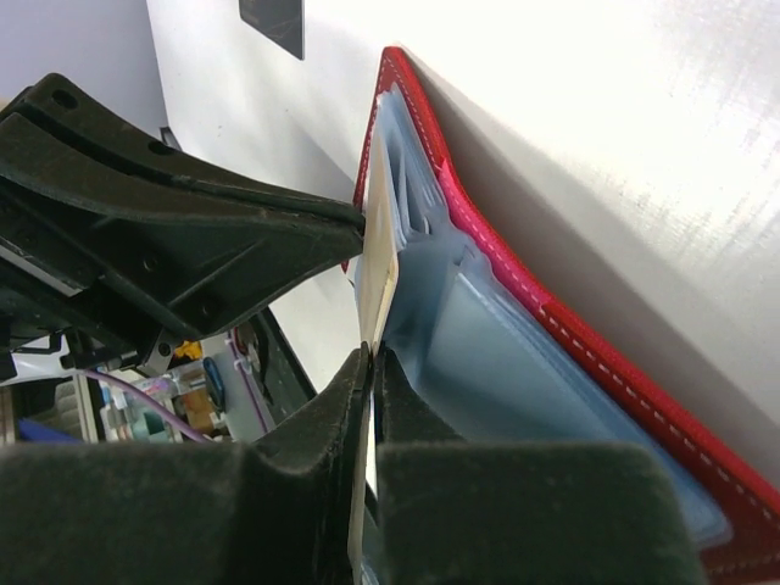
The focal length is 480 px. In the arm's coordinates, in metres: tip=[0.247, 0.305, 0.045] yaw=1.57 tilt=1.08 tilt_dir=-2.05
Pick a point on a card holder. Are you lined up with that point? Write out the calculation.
Card holder: at (746, 560)
Spot straight below the gripper: (450, 332)
Offset right in the picture ≈ 0.097 m
Offset up in the picture ≈ 0.004 m
Picture right, in the arm's axes = (cos(yaw), sin(yaw)) = (cos(1.57), sin(1.57)) = (0.001, 1.000)
Picture up, in the arm's axes = (-sin(yaw), cos(yaw)) = (-1.000, 0.001)
Move = offset right * picture right + offset up * picture up = 0.097 * (0.001, 1.000) + 0.004 * (-1.000, 0.001) = (-0.004, 0.097) m
New position = tip + move = (0.247, 0.305) + (-0.004, 0.097) = (0.243, 0.402) m
Distance to move = sqrt((-0.004)^2 + 0.097^2) = 0.097 m
Lined up (within 0.02 m)? 0.097 >= 0.02, so no
